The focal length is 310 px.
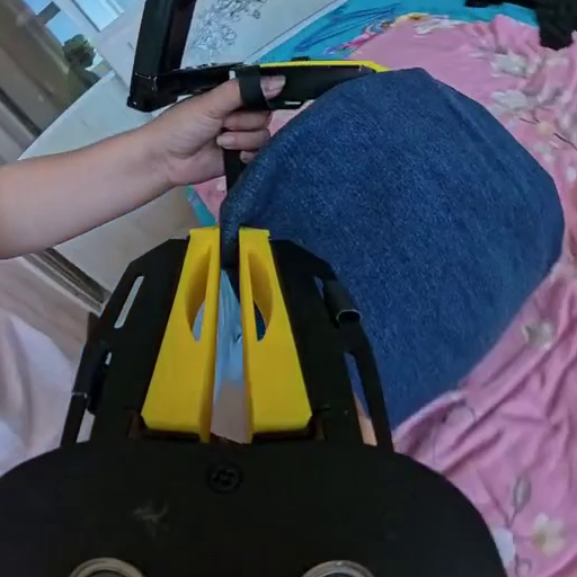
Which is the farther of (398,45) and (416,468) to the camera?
(398,45)

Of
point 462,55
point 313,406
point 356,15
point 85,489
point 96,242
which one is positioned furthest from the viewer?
point 96,242

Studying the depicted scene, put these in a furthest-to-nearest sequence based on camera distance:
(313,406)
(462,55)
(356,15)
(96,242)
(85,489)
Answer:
(96,242) > (356,15) > (462,55) > (313,406) > (85,489)

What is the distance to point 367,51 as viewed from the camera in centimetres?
71.4

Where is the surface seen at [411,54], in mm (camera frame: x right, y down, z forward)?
(334, -546, 614)

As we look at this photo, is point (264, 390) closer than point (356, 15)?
Yes

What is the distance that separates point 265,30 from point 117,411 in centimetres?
143.3

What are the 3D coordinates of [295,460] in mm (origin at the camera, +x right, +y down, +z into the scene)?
(2, 31, 54)

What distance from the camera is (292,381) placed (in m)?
0.072

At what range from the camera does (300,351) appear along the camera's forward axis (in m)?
0.079

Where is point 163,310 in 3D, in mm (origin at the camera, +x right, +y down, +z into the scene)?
(-33, 7, 81)

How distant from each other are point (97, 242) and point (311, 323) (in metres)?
1.698

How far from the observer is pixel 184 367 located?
0.071 metres

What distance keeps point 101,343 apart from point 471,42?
0.880 m

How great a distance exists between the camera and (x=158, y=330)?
76mm

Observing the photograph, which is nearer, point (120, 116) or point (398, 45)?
point (398, 45)

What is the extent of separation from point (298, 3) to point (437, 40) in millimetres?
774

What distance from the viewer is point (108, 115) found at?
3.544 feet

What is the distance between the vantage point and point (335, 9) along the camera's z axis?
1056 millimetres

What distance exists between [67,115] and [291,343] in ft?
4.929

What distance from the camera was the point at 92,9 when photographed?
76.1cm

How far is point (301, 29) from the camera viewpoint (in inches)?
41.96
